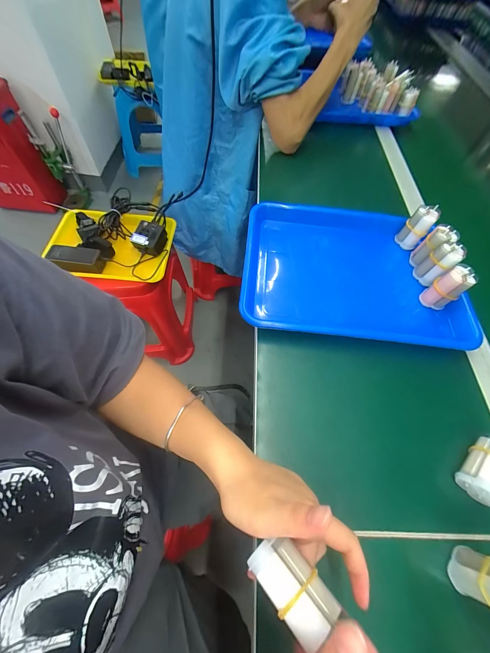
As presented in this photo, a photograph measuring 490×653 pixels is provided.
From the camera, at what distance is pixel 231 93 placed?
1.876 ft

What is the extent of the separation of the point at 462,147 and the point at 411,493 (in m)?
1.98

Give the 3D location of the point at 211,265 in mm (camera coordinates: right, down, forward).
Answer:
(-141, -258, 1088)

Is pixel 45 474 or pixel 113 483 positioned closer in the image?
pixel 45 474

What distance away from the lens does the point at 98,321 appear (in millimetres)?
255

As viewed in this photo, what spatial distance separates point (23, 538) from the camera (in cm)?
15.8

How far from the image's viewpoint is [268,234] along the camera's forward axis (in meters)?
0.48

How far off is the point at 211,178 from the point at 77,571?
809 millimetres

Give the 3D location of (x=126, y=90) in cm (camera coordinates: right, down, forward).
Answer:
(-48.1, -95.9, 103.7)

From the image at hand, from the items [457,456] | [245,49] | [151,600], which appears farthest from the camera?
[245,49]

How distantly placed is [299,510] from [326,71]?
78.7cm

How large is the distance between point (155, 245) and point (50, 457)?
620 mm

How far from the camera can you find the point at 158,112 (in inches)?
47.68

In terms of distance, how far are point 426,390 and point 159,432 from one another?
32.0 cm

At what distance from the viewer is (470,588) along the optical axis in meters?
0.23

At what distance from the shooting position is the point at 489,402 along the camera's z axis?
0.32 meters

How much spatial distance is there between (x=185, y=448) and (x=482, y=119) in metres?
2.12

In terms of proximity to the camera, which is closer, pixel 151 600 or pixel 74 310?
pixel 74 310

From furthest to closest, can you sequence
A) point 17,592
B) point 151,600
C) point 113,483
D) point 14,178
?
point 14,178, point 151,600, point 113,483, point 17,592

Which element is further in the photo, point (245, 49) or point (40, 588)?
point (245, 49)

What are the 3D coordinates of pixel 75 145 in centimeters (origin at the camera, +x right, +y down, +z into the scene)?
(-75.7, -80.9, 114.1)

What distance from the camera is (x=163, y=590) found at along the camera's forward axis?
38.3cm

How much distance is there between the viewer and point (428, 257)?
39.7cm
